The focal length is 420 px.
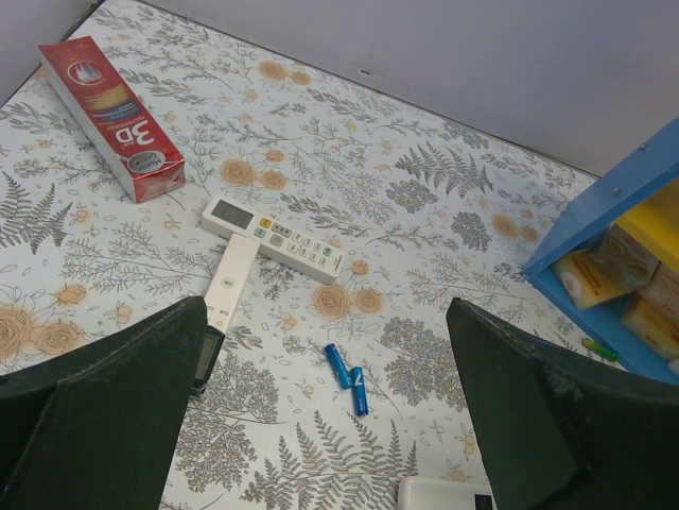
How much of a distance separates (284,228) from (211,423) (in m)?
0.194

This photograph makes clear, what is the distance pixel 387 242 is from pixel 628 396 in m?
0.424

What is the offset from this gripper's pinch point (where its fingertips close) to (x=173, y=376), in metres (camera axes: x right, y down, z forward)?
(-0.044, 0.016, -0.029)

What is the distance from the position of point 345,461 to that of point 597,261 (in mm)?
399

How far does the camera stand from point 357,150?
0.551 metres

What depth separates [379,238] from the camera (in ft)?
1.593

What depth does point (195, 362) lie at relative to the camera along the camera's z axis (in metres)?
0.141

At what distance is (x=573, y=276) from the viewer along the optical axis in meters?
0.504

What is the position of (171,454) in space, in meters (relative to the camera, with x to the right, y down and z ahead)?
(-0.047, 0.057, 0.120)

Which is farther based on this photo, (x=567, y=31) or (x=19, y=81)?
(x=567, y=31)

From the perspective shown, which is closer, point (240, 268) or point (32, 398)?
point (32, 398)

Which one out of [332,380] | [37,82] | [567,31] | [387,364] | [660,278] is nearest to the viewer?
[332,380]

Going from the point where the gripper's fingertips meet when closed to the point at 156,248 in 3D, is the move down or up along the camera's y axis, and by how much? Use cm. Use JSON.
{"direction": "up", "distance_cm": 2.8}

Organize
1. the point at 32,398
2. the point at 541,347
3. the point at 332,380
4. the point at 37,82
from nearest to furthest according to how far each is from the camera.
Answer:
the point at 32,398, the point at 541,347, the point at 332,380, the point at 37,82

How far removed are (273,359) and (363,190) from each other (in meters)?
0.243

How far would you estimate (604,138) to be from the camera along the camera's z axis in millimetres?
665

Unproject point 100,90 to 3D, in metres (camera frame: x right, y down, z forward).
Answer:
(-0.236, -0.171, 0.421)

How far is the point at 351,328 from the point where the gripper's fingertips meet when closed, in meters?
0.271

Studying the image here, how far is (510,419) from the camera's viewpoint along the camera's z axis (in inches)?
3.91

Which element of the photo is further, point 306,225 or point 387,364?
point 306,225

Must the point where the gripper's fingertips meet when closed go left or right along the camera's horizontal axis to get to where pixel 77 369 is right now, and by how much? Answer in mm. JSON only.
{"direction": "left", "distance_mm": 49}

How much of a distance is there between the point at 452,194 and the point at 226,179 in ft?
0.978

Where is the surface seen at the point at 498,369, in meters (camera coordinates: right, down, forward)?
(0.043, 0.028, 0.107)

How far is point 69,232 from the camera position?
0.377 m

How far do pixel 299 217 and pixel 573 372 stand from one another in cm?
39.9

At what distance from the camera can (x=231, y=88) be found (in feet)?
1.764

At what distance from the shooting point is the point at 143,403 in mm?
101
